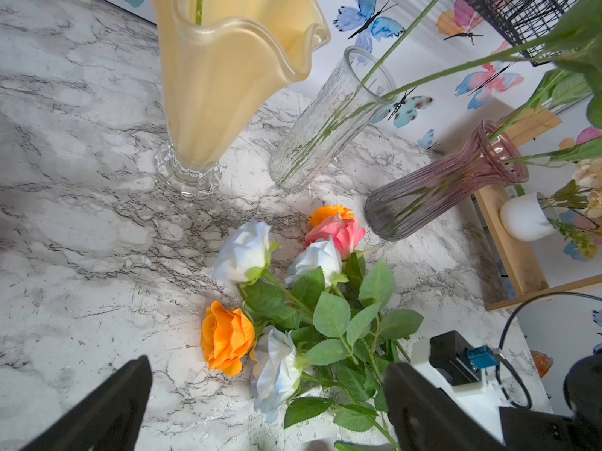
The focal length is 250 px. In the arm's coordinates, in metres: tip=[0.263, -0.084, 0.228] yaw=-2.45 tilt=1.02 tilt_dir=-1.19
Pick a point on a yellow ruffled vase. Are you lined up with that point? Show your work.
Yellow ruffled vase: pixel (229, 60)
Where the gripper would land if lowered straight down: (176, 370)
Offset right in the picture ≈ -0.024 m (as if seen from straight overhead; perspective puts the point's pixel right of the landing spot)
Offset up in the picture ≈ 0.173 m
Picture right, in the arm's axes = (cos(yaw), sin(yaw)) = (cos(-2.45), sin(-2.45)) = (-0.770, -0.638)
Picture up, in the arm's axes = (-sin(yaw), cos(yaw)) = (0.638, -0.770)
Move = offset right × picture right + offset up × picture up = -0.024 × (-0.770, -0.638) + 0.173 × (0.638, -0.770) = (0.129, -0.118) m
Goal = tip + move = (0.263, -0.084) + (0.129, -0.118) = (0.392, -0.202) m
Distance to move = √(0.129² + (-0.118)²) = 0.175 m
Lined up (within 0.02 m)? 0.175 ≥ 0.02, so no
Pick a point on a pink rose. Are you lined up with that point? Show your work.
Pink rose: pixel (342, 229)
Where the gripper would land if lowered straight down: (176, 370)
Offset right in the picture ≈ 0.174 m
Offset up in the picture ≈ 0.154 m
Picture right, in the arm's axes = (cos(yaw), sin(yaw)) = (cos(-2.45), sin(-2.45)) = (-0.770, -0.638)
Picture up, in the arm's axes = (-sin(yaw), cos(yaw)) = (0.638, -0.770)
Move = offset right × picture right + offset up × picture up = 0.174 × (-0.770, -0.638) + 0.154 × (0.638, -0.770) = (-0.036, -0.230) m
Goal = tip + move = (0.263, -0.084) + (-0.036, -0.230) = (0.227, -0.314) m
Distance to move = √((-0.036)² + (-0.230)²) = 0.233 m
Lined up (within 0.02 m)? 0.233 ≥ 0.02, so no
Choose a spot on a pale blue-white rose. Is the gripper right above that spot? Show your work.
Pale blue-white rose: pixel (277, 374)
Where the gripper would land if lowered straight down: (176, 370)
Offset right in the picture ≈ 0.088 m
Offset up in the picture ≈ -0.004 m
Picture right, in the arm's axes = (cos(yaw), sin(yaw)) = (cos(-2.45), sin(-2.45)) = (-0.770, -0.638)
Picture up, in the arm's axes = (-sin(yaw), cos(yaw)) = (0.638, -0.770)
Move = offset right × picture right + offset up × picture up = 0.088 × (-0.770, -0.638) + (-0.004) × (0.638, -0.770) = (-0.070, -0.053) m
Goal = tip + move = (0.263, -0.084) + (-0.070, -0.053) = (0.193, -0.137) m
Distance to move = √((-0.070)² + (-0.053)²) = 0.088 m
Lined up (within 0.02 m)? 0.088 ≥ 0.02, so no
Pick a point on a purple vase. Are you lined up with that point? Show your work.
Purple vase: pixel (405, 204)
Where the gripper would land if lowered straight down: (176, 370)
Offset right in the picture ≈ 0.315 m
Offset up in the picture ≈ 0.227 m
Picture right, in the arm's axes = (cos(yaw), sin(yaw)) = (cos(-2.45), sin(-2.45)) = (-0.770, -0.638)
Picture up, in the arm's axes = (-sin(yaw), cos(yaw)) = (0.638, -0.770)
Move = offset right × picture right + offset up × picture up = 0.315 × (-0.770, -0.638) + 0.227 × (0.638, -0.770) = (-0.098, -0.376) m
Goal = tip + move = (0.263, -0.084) + (-0.098, -0.376) = (0.165, -0.460) m
Distance to move = √((-0.098)² + (-0.376)²) = 0.389 m
Lined up (within 0.02 m)? 0.389 ≥ 0.02, so no
